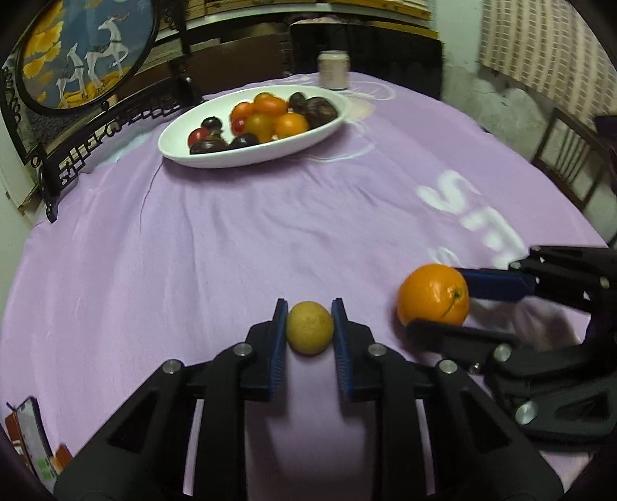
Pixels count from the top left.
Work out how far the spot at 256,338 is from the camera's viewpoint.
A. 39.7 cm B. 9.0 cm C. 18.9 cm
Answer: B
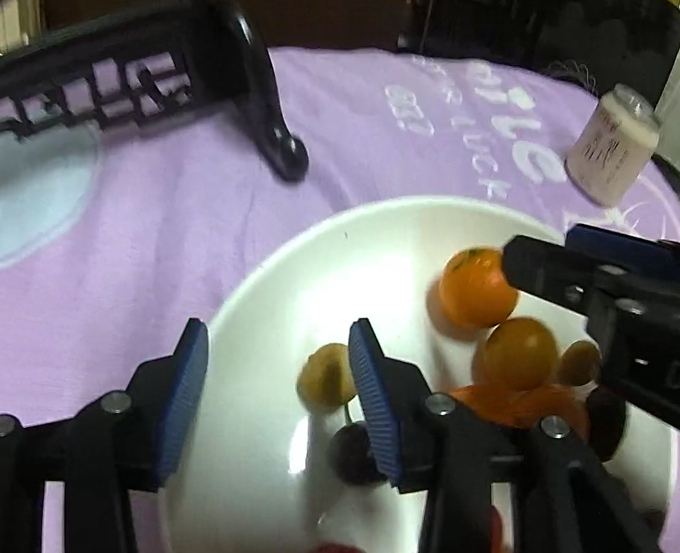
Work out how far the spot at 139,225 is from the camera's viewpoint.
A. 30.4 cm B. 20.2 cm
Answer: B
